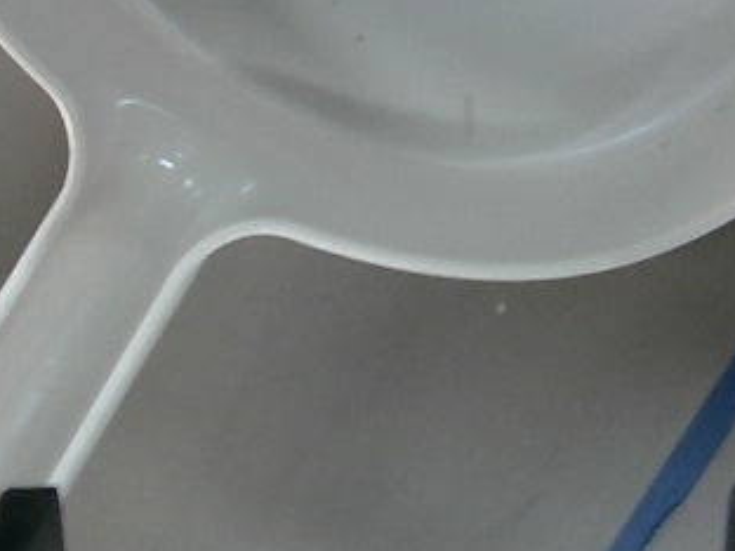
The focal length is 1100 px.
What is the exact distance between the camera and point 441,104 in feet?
0.771

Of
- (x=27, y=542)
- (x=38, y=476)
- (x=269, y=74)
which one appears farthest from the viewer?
(x=269, y=74)

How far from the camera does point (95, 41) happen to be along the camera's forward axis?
215 millimetres

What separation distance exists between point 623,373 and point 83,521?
0.137 m

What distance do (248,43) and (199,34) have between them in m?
0.011

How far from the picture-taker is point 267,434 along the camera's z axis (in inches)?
10.50

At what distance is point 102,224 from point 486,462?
0.111 metres

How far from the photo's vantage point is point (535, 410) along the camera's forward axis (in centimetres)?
26.1

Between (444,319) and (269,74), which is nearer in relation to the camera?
(269,74)

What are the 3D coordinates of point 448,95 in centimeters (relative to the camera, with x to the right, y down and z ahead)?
(1.7, -3.8, 23.5)

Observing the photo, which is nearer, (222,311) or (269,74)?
(269,74)

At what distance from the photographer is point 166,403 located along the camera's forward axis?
0.265 metres

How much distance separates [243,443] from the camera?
0.268 meters

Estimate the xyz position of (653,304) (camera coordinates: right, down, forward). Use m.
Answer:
(0.064, 0.007, 0.252)

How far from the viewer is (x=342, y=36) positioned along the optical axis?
0.232 meters

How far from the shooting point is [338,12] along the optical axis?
0.231m

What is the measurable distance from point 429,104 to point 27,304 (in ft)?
0.305

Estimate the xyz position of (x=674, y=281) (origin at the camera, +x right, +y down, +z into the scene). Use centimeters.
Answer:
(6.8, 0.1, 25.0)

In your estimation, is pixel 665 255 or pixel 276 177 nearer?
pixel 276 177

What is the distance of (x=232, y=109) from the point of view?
0.745ft

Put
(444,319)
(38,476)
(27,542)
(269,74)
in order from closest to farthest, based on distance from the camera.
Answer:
(27,542), (38,476), (269,74), (444,319)

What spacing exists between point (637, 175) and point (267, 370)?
9.6cm

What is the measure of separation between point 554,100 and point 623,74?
15mm
